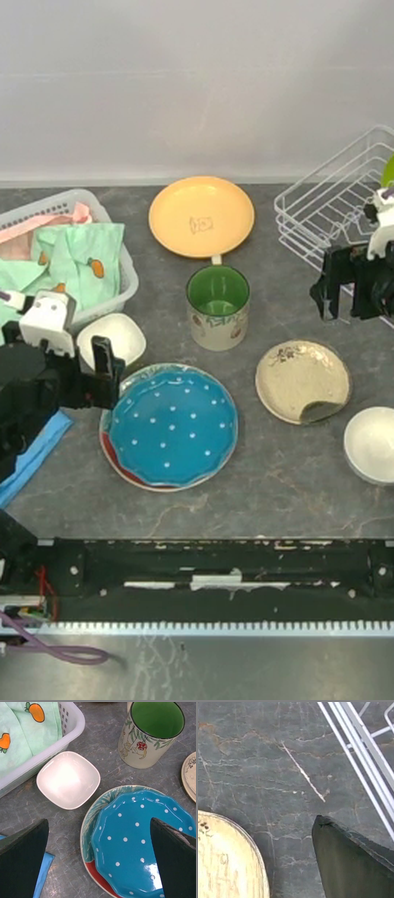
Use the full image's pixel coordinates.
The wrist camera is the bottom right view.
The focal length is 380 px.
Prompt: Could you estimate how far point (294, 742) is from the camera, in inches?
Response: 14.2 in

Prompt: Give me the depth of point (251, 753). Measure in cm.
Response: 35.8 cm

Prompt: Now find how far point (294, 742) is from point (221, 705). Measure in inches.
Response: 3.2 in

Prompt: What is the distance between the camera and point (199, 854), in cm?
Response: 33.5 cm

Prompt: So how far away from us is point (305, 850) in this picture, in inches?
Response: 13.7 in

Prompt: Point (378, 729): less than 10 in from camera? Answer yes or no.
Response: no

